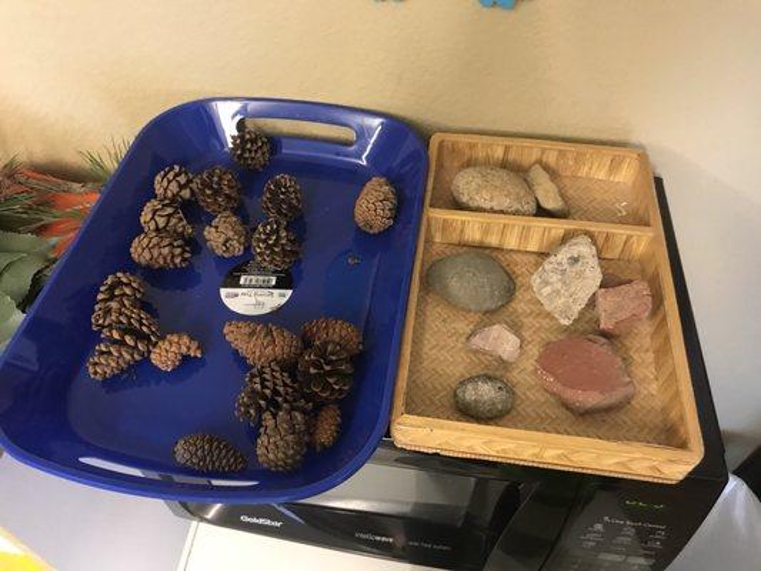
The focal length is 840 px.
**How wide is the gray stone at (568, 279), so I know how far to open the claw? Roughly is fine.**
About 6 cm across.

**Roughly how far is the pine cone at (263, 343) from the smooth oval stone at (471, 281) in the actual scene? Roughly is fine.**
20 cm or so.

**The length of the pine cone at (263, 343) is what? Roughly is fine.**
I'd put the pine cone at (263, 343) at 7 cm.

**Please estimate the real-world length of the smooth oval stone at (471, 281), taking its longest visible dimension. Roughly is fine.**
It's about 8 cm long.

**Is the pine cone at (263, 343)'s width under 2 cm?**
No.

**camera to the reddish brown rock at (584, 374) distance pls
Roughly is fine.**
The reddish brown rock at (584, 374) sits about 73 cm away.

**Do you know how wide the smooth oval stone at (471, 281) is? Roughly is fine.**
Roughly 6 cm.

